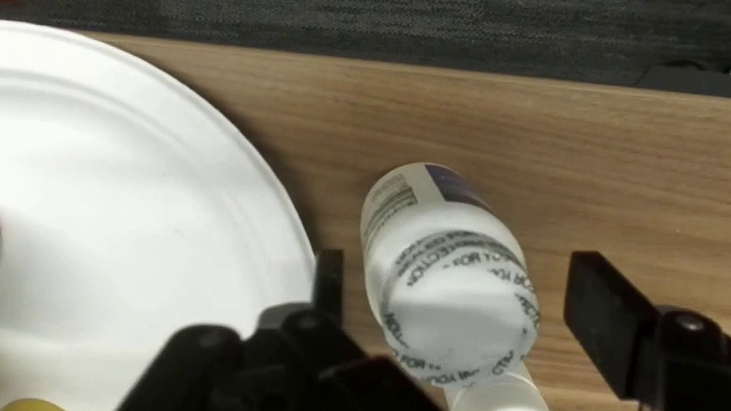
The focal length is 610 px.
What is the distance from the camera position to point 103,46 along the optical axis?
7.59 inches

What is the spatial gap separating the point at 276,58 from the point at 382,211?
7.0 centimetres

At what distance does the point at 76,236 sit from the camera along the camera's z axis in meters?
0.228

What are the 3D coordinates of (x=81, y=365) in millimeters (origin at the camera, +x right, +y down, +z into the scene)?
(-116, 65, 245)

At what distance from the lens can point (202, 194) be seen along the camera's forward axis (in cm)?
21.9

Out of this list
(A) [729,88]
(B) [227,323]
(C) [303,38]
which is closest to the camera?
(B) [227,323]

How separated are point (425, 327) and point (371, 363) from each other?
0.055 meters

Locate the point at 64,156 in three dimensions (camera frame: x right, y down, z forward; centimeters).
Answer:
(-10.9, -1.8, 21.6)

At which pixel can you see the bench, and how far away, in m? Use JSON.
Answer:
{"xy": [684, 172], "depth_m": 0.233}

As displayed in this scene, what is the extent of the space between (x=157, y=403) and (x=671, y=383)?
8.1cm

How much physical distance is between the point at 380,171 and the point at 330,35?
1075mm

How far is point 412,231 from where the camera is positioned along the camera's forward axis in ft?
0.541

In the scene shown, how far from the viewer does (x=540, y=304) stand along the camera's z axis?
246mm

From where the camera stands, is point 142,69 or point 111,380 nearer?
point 142,69

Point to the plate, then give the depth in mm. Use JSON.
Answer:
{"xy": [139, 197], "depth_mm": 223}

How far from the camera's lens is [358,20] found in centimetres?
123.9

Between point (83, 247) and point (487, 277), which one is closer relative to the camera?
point (487, 277)

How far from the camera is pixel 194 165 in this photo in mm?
210

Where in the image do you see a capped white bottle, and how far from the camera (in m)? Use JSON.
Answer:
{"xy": [453, 295], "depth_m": 0.152}

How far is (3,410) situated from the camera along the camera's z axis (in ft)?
0.794
